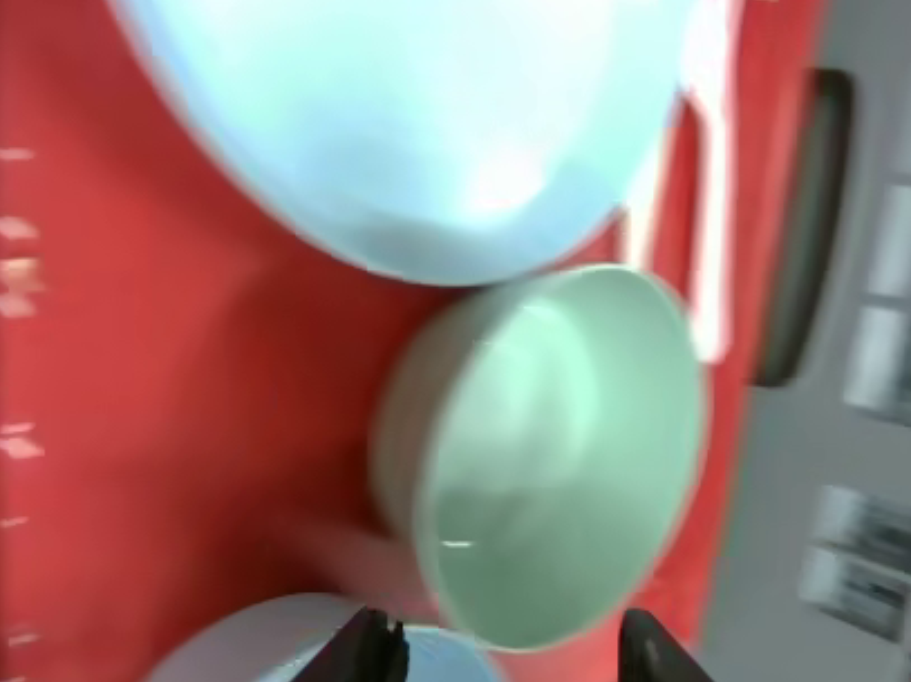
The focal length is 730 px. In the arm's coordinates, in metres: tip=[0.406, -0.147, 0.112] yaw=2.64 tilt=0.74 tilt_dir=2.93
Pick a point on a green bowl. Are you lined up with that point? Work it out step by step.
Green bowl: at (556, 457)
Spot straight below the gripper: (196, 428)
Offset right in the picture ≈ 0.120 m
Offset up in the picture ≈ -0.033 m
Picture right, in the arm's axes = (cos(yaw), sin(yaw)) = (cos(2.64), sin(2.64)) = (-0.877, 0.481)
Picture up, in the arm's axes = (-sin(yaw), cos(yaw)) = (-0.481, -0.877)
Move = offset right × picture right + offset up × picture up = 0.120 × (-0.877, 0.481) + (-0.033) × (-0.481, -0.877) = (-0.089, 0.087) m
New position = tip + move = (0.406, -0.147) + (-0.089, 0.087) = (0.317, -0.060) m
Distance to move = √((-0.089)² + 0.087²) = 0.124 m
Lined up (within 0.02 m)? 0.124 ≥ 0.02, so no
